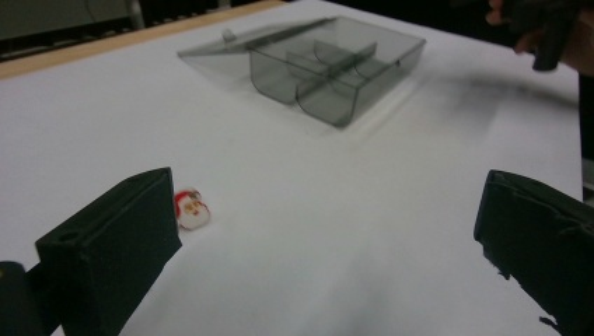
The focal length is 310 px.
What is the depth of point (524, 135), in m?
0.31
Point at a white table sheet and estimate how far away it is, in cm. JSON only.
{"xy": [335, 251], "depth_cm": 18.8}
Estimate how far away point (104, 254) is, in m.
0.06
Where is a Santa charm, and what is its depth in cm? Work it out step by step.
Location: (192, 213)
Edge pixels: (183, 189), (198, 227)
Size in the image = √((198 − 183)² + (227 − 189)²) = 41 px
True size ≈ 2.6 cm
Distance = focal length × true size ÷ size in the image = 310 × 2.6 ÷ 41 = 19.7 cm
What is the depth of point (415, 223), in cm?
21.0
